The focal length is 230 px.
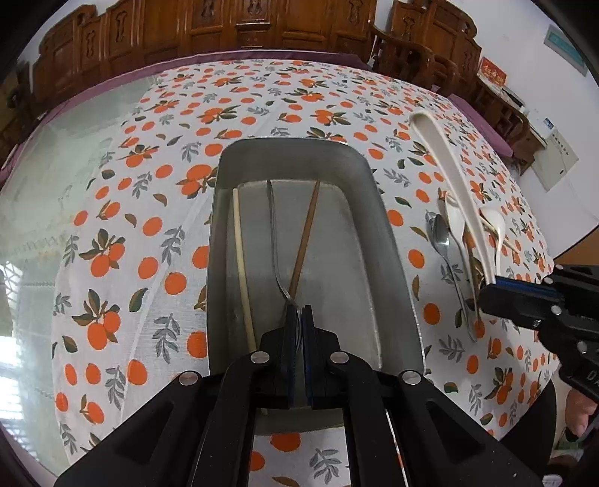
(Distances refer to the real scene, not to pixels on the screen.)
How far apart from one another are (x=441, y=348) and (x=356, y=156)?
0.195 meters

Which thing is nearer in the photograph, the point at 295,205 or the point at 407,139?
the point at 295,205

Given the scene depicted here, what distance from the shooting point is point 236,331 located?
158 mm

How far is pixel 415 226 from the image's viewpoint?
9.03 inches

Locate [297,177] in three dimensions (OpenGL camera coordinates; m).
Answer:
(-0.001, 0.077, -0.221)

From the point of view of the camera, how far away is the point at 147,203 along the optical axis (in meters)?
0.196

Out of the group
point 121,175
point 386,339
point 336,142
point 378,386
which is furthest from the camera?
point 121,175

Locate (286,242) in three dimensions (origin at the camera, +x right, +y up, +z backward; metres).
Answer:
(-0.010, 0.011, -0.196)

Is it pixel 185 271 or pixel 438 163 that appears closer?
pixel 438 163

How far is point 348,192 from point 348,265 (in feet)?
0.252

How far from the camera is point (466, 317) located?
0.623 feet

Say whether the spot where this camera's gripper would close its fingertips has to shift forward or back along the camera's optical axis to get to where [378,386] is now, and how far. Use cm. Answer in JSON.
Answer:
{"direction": "back", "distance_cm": 6.8}

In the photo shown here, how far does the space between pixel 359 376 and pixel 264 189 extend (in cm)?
18.9

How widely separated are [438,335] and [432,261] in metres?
0.077

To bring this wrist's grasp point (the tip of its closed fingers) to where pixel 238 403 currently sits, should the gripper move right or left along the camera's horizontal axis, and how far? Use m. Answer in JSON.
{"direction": "left", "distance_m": 0.018}

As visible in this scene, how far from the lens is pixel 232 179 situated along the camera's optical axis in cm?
19.7

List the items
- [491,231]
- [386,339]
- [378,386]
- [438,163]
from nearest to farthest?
1. [378,386]
2. [438,163]
3. [386,339]
4. [491,231]

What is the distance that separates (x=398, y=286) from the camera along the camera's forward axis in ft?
0.479

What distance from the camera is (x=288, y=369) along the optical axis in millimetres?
77

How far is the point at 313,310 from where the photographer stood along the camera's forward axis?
0.572ft

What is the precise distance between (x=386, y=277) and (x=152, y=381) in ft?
0.650

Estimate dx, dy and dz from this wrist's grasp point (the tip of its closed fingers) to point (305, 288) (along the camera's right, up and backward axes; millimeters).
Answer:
(5, 8, -50)

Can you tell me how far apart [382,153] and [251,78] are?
29.8 cm

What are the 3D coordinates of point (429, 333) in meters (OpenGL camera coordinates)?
(0.120, -0.073, -0.178)

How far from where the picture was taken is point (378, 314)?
174 millimetres

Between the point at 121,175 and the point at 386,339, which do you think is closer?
the point at 386,339

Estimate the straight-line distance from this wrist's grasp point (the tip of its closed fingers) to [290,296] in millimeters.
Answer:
46
